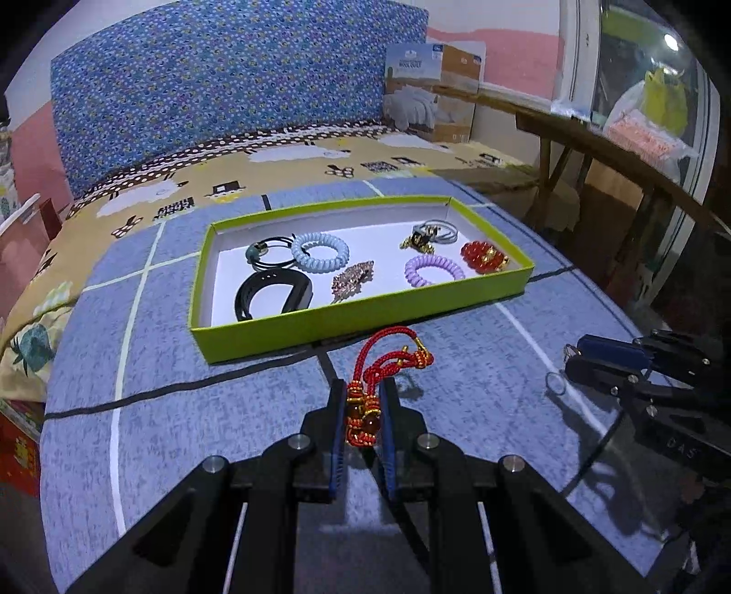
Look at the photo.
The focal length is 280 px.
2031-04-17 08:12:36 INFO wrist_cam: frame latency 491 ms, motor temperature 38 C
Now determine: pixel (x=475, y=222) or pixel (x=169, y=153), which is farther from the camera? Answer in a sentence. Comparing how far pixel (x=475, y=222) and pixel (x=169, y=153) are from the camera, the farther is pixel (x=169, y=153).
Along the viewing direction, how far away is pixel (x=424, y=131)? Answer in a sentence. The estimated depth of pixel (x=424, y=131) from the camera is 110 cm.
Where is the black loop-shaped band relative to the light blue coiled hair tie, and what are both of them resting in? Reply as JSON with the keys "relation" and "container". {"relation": "next to", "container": "shallow box with a white inside"}
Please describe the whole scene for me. A black gripper holds a red corded item with beads above a table covered in blue cloth with dark and white lines. On the table is a shallow box holding hair ties, a black band and a few pieces of jewellery. Behind it are a bed with a patterned cover, a cardboard box and a wooden bench or table.
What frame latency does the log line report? The log line reports a frame latency of 491 ms.
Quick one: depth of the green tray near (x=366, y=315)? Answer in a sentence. From where the picture was taken, the green tray near (x=366, y=315) is about 18 cm away.
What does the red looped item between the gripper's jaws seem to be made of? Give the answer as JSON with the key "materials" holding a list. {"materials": ["braided cord", "beads"]}
